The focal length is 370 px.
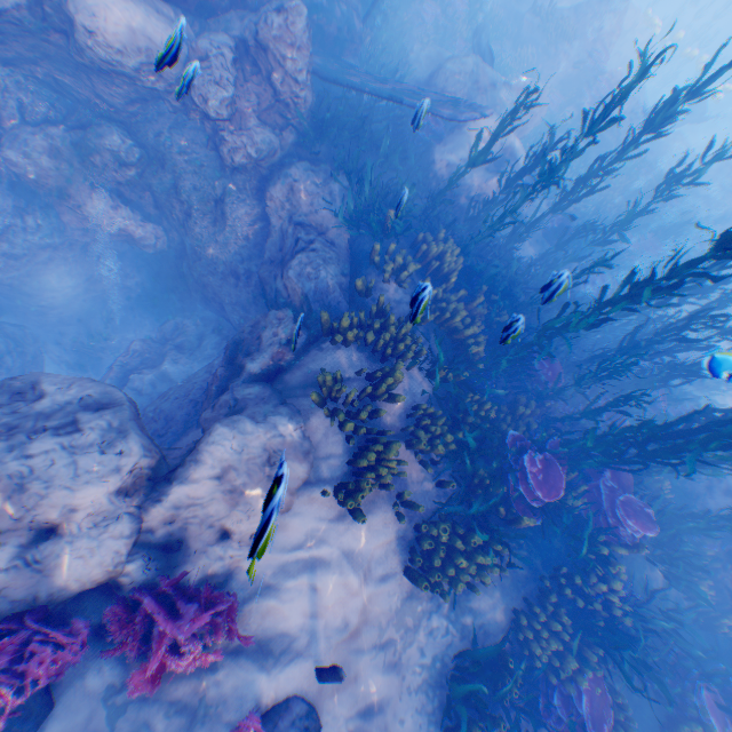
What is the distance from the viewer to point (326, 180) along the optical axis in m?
9.59

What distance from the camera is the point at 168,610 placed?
4.79 metres

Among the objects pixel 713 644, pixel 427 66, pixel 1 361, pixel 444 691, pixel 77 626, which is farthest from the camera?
pixel 427 66

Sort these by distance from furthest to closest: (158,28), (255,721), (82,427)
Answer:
(158,28), (82,427), (255,721)

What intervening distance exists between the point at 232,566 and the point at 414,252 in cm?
789

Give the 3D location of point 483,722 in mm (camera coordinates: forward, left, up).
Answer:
(6410, -2053, -6240)

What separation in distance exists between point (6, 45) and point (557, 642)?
16.6 meters

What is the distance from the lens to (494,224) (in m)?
8.88

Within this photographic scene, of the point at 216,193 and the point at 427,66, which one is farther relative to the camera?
the point at 427,66

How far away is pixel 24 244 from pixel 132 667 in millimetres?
11107

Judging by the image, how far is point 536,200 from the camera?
51.9 feet

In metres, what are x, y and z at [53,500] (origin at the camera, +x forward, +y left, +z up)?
(4.68, 4.00, -1.72)

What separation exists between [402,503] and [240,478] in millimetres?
2991

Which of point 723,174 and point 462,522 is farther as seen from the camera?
point 723,174

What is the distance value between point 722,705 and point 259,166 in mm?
15531

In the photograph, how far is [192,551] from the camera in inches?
203

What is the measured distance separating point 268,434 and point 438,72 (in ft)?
44.7

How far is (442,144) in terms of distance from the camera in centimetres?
1150

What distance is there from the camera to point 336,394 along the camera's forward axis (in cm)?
656

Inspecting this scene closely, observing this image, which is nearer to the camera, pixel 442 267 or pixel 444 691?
pixel 444 691

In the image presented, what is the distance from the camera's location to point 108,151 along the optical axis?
9062 millimetres

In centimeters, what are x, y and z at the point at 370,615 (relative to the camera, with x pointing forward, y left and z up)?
(613, -7, -418)

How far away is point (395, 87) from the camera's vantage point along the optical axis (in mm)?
10617
